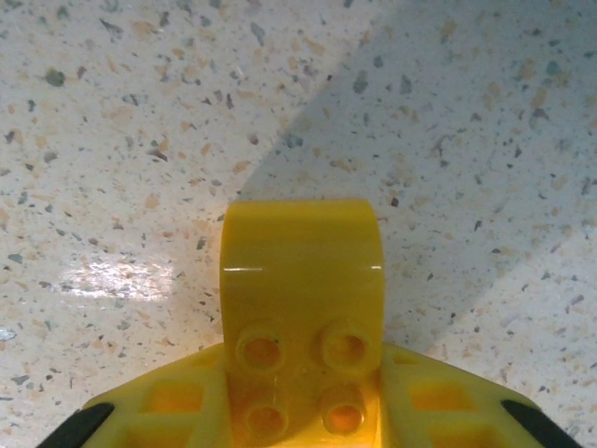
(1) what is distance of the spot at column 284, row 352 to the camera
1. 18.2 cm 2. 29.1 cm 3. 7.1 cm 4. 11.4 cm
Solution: 3. 7.1 cm
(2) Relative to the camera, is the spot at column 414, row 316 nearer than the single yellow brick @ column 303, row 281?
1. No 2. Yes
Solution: 1. No
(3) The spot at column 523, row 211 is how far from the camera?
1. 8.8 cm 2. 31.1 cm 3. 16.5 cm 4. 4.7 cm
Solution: 1. 8.8 cm
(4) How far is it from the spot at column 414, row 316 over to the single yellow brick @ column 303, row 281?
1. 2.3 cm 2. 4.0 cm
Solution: 2. 4.0 cm
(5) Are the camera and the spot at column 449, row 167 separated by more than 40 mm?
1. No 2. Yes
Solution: 2. Yes
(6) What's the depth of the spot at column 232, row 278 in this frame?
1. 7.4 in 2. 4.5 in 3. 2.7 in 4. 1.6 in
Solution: 3. 2.7 in
